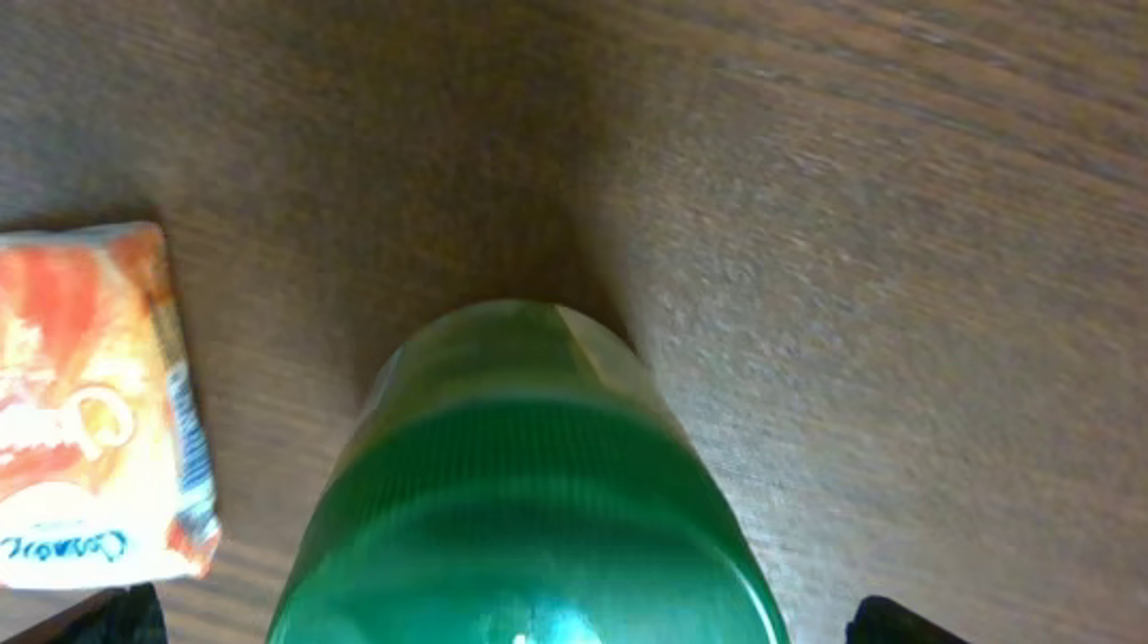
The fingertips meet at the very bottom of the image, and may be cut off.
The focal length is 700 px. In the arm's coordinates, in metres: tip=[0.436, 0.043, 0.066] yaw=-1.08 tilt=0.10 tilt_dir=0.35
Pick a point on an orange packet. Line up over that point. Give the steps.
Orange packet: pixel (24, 337)
Spot straight below the gripper: (483, 635)
Offset right in the image ≈ -0.086 m
Offset up in the image ≈ 0.029 m
Image right, in the arm's axes = (cos(yaw), sin(yaw)) = (cos(-1.08), sin(-1.08)) = (0.471, -0.882)
Image up, in the arm's axes = (-sin(yaw), cos(yaw)) = (0.882, 0.471)
Move = offset right × image right + offset up × image up = -0.086 × (0.471, -0.882) + 0.029 × (0.882, 0.471) = (-0.015, 0.090) m
New position = tip + move = (0.436, 0.043) + (-0.015, 0.090) = (0.421, 0.133) m
Distance to move = √((-0.015)² + 0.090²) = 0.091 m
Lined up already (within 0.02 m)? 0.091 ≥ 0.02, so no
